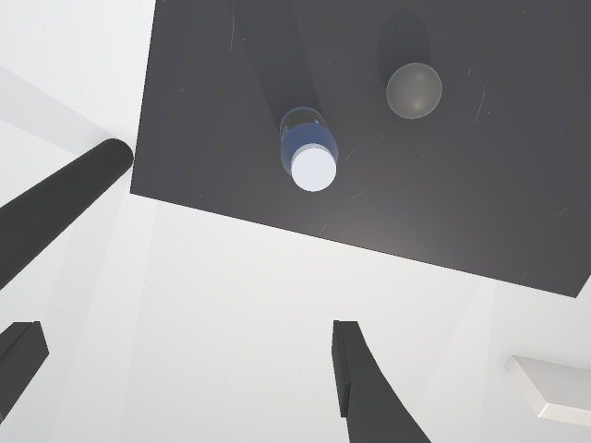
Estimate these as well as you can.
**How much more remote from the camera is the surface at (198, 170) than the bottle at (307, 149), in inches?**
5.3 in

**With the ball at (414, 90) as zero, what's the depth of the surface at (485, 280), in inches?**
37.2 in

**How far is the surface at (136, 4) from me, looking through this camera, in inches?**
37.9 in

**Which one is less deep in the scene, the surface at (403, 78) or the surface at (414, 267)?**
the surface at (403, 78)

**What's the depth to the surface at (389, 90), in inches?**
14.5 in

